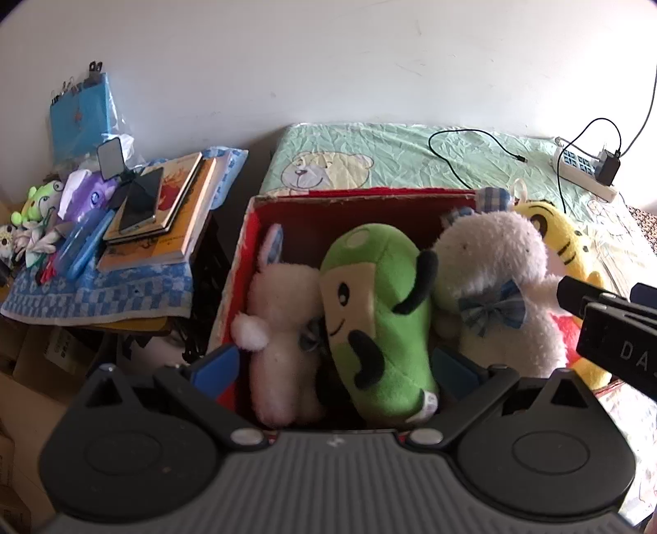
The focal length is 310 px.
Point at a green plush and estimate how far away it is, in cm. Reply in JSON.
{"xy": [378, 311], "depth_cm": 16.4}
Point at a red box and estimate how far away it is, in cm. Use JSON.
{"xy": [242, 263], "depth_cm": 21.7}
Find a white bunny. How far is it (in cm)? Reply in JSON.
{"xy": [279, 328], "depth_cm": 20.1}
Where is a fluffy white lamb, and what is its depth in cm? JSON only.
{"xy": [497, 263], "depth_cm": 15.0}
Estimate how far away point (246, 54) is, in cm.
47.4
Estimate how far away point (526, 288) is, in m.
0.15
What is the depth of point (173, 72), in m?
0.48
